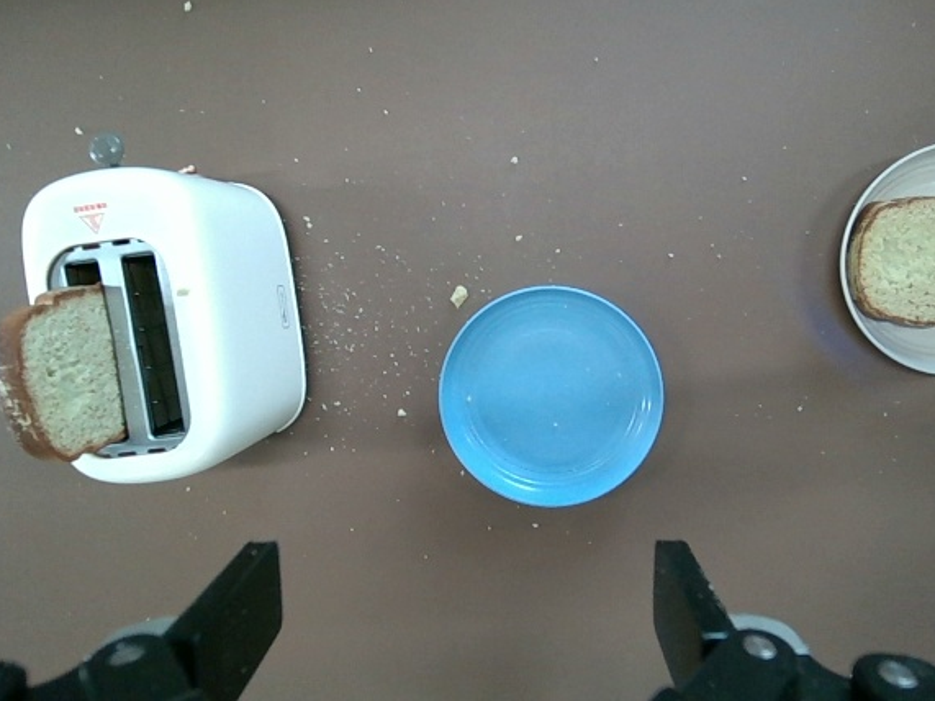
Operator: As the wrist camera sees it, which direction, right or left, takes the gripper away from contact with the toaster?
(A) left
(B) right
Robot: B
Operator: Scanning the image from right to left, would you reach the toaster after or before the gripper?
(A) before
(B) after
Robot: B
